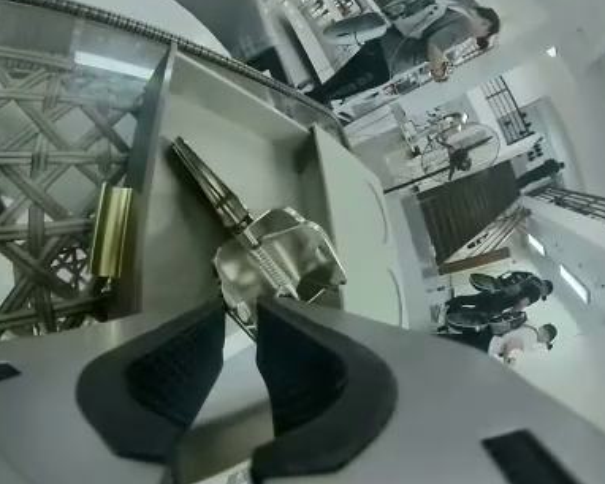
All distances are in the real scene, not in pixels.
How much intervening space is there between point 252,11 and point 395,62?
133.5 cm

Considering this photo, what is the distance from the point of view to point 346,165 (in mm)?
254

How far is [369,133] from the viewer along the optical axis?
2.53 meters

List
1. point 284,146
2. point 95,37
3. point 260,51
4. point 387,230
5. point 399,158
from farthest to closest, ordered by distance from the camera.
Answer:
point 399,158
point 260,51
point 387,230
point 284,146
point 95,37

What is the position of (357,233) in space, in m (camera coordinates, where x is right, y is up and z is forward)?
(0.053, 0.008, 0.238)

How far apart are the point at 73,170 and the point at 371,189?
0.31 m

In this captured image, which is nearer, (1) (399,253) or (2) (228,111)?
(2) (228,111)

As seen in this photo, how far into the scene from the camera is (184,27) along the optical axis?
326mm

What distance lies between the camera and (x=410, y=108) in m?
2.20

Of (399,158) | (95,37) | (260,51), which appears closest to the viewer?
(95,37)

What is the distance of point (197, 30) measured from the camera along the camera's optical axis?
1.152ft

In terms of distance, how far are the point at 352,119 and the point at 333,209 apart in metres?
2.71

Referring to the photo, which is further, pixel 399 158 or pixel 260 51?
pixel 399 158

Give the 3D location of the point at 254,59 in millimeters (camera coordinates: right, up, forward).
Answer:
(-83, 365, 383)

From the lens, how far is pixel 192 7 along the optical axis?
1.029 feet

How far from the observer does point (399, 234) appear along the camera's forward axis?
274.6 cm

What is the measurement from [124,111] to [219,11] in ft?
1.48

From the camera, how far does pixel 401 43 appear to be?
1160 millimetres

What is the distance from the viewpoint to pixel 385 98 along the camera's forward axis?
7.377 ft

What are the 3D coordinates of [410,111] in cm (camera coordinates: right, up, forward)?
(118.2, 126.2, 221.0)

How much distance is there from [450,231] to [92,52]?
5229 millimetres

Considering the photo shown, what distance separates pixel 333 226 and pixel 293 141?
9.4 cm

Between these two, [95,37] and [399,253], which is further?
[399,253]
